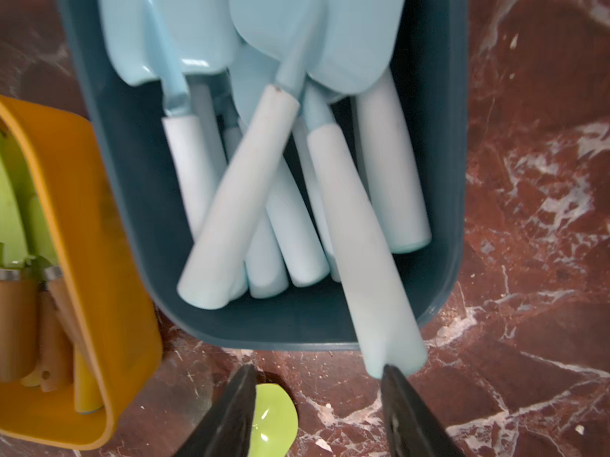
Input: Tell me if the spot at pixel <143, 130> is farther away than the spot at pixel <266, 389>. (Y/N)
Output: N
Input: Next, the distance between the spot at pixel <493, 53> and the spot at pixel <266, 389>. Report lengths in centimeters. A rough figure will do. Digits only.
Output: 28
Input: what's the real distance the spot at pixel <557, 255> to the spot at pixel <482, 34>
Report lengths in centimeters. A rough figure will do. Digits only.
Output: 13
Input: Give me the depth of the spot at pixel <493, 53>. Report lengths in centimeters. A rough figure will do. Digits only.
Output: 14
Input: Camera distance of the spot at pixel <557, 255>? Report lengths in centimeters. A rough figure will do. Digits only.
Output: 15
Input: Now determine: the spot at pixel <460, 118> or the spot at pixel <204, 224>, which is farther from the camera?
Output: spot at pixel <204, 224>
Input: From where this photo was taken, how far away is the spot at pixel <482, 34>? Report lengths in centimeters. A rough figure will do. Digits only.
Output: 14
